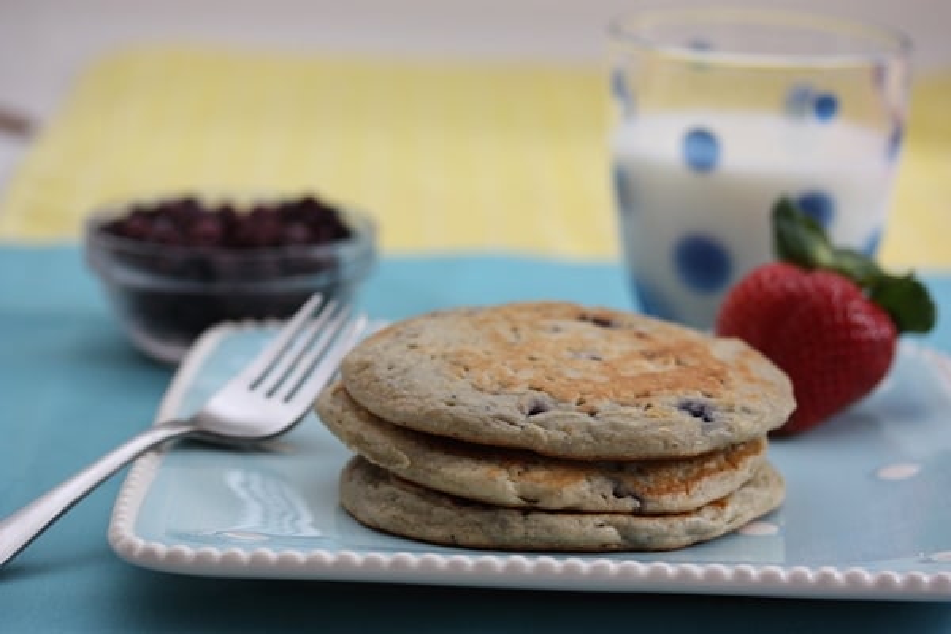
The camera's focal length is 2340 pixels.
<question>Give me the direct distance from the bowl of blueberries at (x=222, y=262) to the top pancake at (x=566, y=382). Report lengths in cm.</question>
<answer>Estimated: 17.7 cm.</answer>
<question>I'd like to know the width of the glass of milk. Report lengths in cm.</question>
<answer>I'd put it at 9.6 cm.</answer>
<question>To grasp the red strawberry, what opening width is needed? Report lengths in cm.</question>
<answer>I'd say 3.6 cm.</answer>
<question>Order the bowl of blueberries at (x=222, y=262) and the stack of pancakes by distance to the camera: which is closest?</question>
<answer>Looks like the stack of pancakes.</answer>
<question>Figure out the length of the top pancake at (x=566, y=382). Report lengths in cm.</question>
<answer>9.9 cm or so.</answer>
<question>Guess how far the glass of milk is from the lens. Report lengths in cm.</question>
<answer>It's about 69.6 cm away.</answer>
